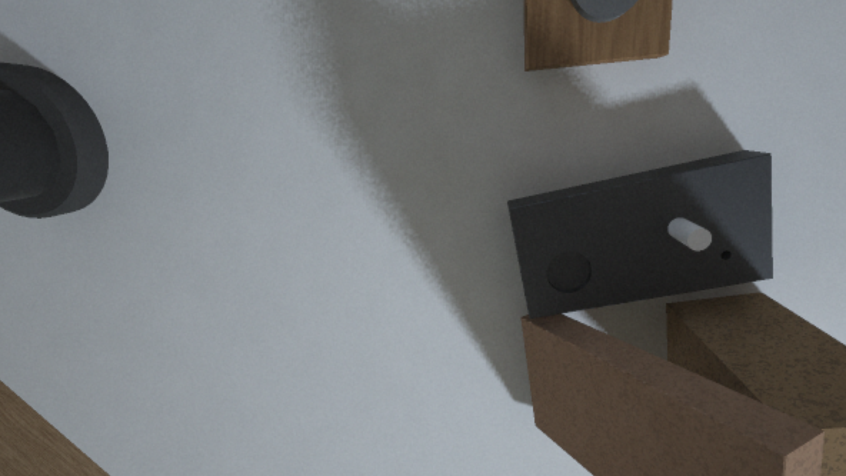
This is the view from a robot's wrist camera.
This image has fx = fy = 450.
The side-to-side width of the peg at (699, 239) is 0.01 metres.
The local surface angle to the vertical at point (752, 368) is 0 deg.
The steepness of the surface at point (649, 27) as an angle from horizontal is 0 deg.
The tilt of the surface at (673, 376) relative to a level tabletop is 90 deg.
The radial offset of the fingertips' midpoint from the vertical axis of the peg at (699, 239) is 0.11 metres.
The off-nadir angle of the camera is 16 deg.
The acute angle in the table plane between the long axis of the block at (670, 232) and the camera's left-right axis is 14 deg.
